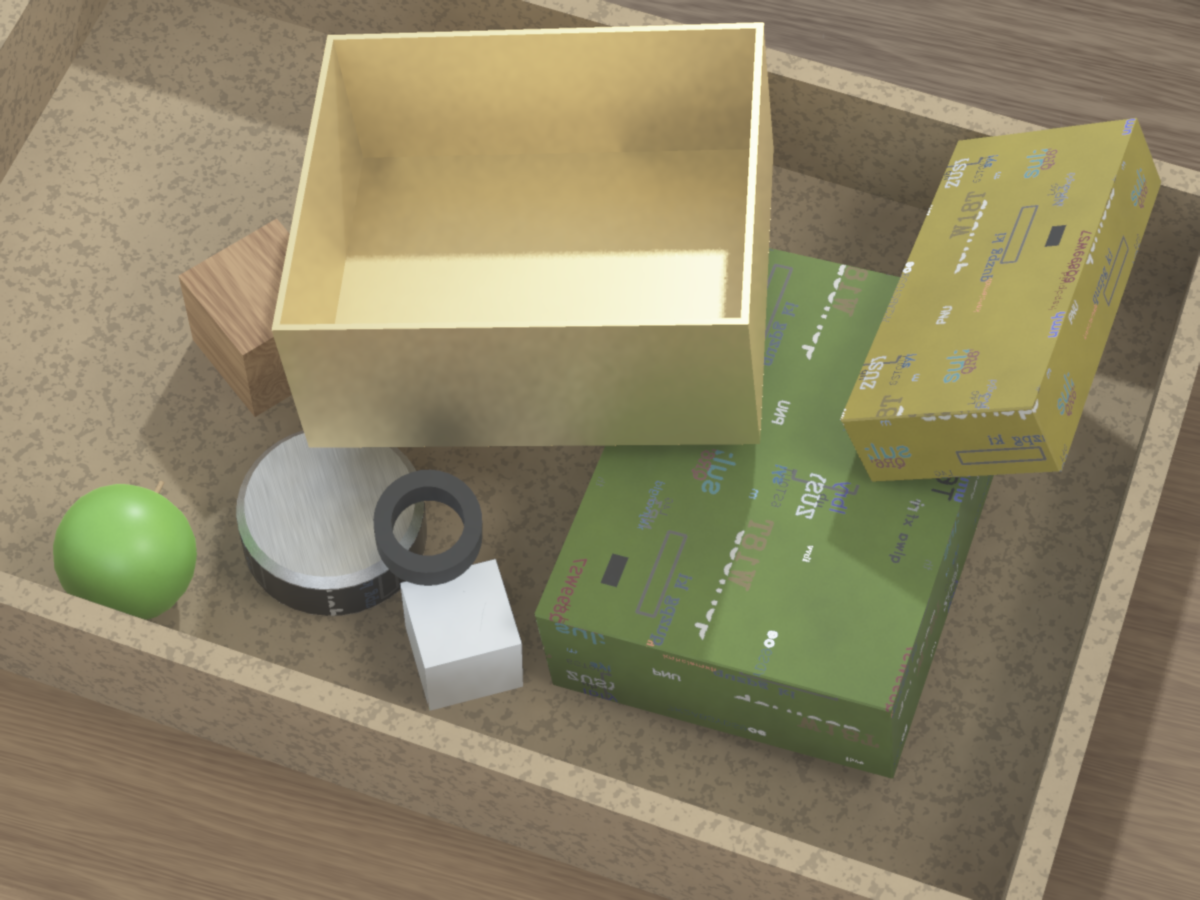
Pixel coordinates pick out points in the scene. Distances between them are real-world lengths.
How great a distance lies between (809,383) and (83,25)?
1.461 ft

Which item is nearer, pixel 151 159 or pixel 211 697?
pixel 211 697

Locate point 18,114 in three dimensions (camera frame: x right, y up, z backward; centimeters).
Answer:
(-29.0, 16.7, -133.3)

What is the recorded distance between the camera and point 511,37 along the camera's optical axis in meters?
1.22

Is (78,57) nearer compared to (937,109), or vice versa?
(937,109)

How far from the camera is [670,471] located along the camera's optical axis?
1178mm

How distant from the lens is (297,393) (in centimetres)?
115.6

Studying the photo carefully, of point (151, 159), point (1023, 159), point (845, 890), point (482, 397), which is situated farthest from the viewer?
point (151, 159)

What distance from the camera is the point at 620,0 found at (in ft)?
8.20

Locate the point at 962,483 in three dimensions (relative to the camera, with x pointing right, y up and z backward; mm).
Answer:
(157, -15, -1159)

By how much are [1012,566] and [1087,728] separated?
0.446 feet

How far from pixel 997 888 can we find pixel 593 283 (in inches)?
12.82

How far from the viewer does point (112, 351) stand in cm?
128.8

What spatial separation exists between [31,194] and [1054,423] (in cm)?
53.6

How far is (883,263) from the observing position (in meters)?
1.32

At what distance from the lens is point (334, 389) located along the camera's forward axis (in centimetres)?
115.2

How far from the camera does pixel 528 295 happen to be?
4.014 feet
